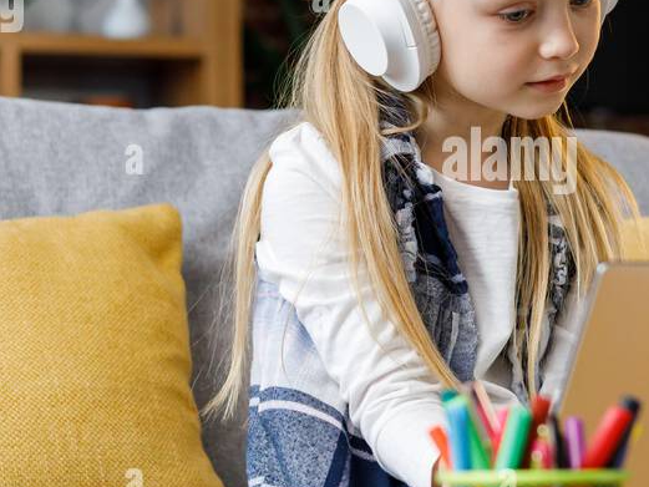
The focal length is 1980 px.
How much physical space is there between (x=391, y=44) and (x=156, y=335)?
532 millimetres

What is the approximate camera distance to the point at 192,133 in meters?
2.07

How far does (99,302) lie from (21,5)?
8.27ft

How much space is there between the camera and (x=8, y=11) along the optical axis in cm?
421

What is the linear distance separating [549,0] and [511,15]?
29mm

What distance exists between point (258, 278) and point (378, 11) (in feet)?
0.78

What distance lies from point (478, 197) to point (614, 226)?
147 millimetres

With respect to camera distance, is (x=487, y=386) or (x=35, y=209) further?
(x=35, y=209)

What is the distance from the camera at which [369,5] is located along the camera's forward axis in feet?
4.55

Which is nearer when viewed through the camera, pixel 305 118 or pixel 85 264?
pixel 305 118

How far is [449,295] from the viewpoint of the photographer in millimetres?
1422

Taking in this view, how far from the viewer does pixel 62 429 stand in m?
1.73

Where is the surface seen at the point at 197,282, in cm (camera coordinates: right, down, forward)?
(-12, 4, 198)

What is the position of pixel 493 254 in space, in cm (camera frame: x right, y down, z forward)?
(12, 1, 145)

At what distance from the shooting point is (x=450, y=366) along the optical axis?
1.40 m

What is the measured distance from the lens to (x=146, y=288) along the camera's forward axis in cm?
185

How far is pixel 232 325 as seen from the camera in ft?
6.46

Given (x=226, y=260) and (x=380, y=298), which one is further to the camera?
(x=226, y=260)

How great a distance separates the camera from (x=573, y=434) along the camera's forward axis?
2.79 feet

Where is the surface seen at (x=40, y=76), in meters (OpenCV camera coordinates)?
(-0.60, -0.35, 4.27)

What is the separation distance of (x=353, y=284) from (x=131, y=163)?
2.36 ft
